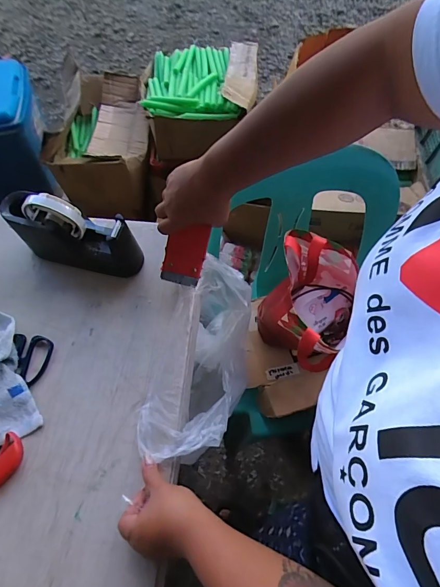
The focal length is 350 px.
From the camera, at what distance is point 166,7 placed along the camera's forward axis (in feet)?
7.23

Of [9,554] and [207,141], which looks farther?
[207,141]

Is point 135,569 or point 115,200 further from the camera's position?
point 115,200

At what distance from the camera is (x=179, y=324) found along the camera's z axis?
52.4 cm

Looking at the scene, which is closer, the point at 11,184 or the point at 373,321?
the point at 373,321

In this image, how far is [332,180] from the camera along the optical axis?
0.67m

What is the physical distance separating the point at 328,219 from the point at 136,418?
2.639 feet

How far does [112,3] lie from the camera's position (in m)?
2.19

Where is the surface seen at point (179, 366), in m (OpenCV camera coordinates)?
(-0.059, 0.105, 0.499)

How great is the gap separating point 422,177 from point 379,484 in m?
1.12

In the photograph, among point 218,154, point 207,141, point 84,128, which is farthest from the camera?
point 84,128

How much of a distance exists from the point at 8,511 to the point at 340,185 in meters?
0.74

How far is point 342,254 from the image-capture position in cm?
62.0

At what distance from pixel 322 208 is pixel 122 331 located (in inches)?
27.70

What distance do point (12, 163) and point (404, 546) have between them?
1585 mm

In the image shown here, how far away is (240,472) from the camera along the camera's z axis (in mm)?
1104

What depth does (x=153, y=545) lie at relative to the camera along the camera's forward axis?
34.8 centimetres

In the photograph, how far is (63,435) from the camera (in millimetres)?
462

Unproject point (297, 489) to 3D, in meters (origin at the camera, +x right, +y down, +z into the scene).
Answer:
(0.241, 0.609, 1.073)

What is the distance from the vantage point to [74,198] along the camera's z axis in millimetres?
1202

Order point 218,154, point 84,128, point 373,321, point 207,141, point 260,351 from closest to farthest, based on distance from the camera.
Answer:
1. point 373,321
2. point 218,154
3. point 260,351
4. point 207,141
5. point 84,128

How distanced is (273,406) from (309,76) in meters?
0.59

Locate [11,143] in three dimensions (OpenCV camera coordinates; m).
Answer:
(-0.771, -0.552, 1.277)
